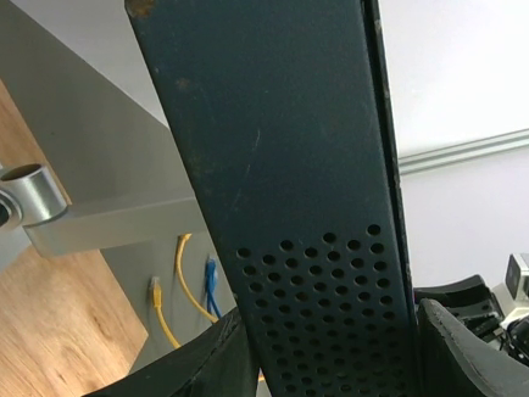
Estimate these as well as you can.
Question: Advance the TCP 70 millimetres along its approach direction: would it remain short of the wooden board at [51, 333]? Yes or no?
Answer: Yes.

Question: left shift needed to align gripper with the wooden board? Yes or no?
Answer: Yes.

